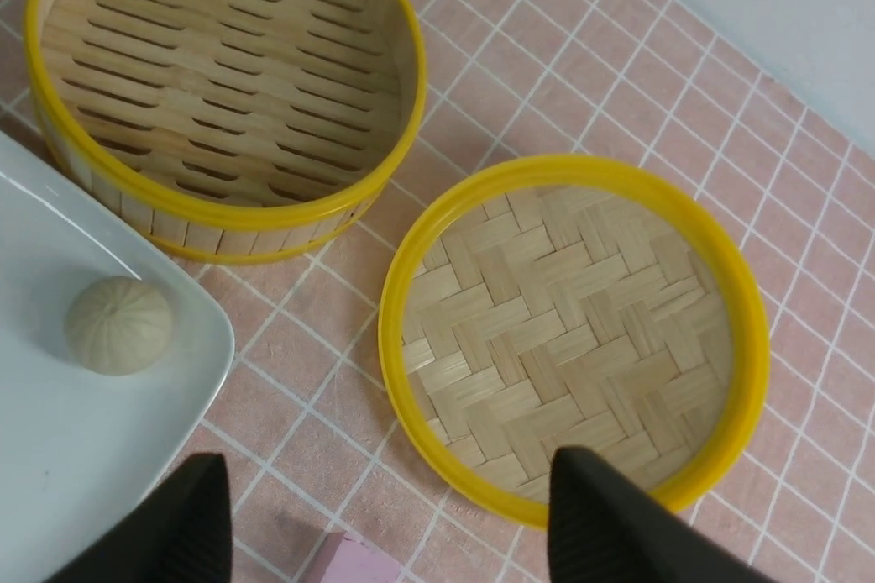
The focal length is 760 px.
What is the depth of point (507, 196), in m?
0.484
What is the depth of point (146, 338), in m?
0.390
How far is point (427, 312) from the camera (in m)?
0.472
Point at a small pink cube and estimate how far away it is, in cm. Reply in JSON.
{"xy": [353, 569], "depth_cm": 38.6}
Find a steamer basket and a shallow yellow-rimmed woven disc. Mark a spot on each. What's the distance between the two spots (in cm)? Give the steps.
Steamer basket: pixel (229, 103), depth ≈ 45.9 cm
Shallow yellow-rimmed woven disc: pixel (573, 319), depth ≈ 47.5 cm
Difference across the image ≈ 24.8 cm
Depth difference = 47.5 - 45.9 = 1.6 cm
Total distance = √(difference across the image² + depth difference²) = √(24.8² + 1.6²) = 24.9 cm
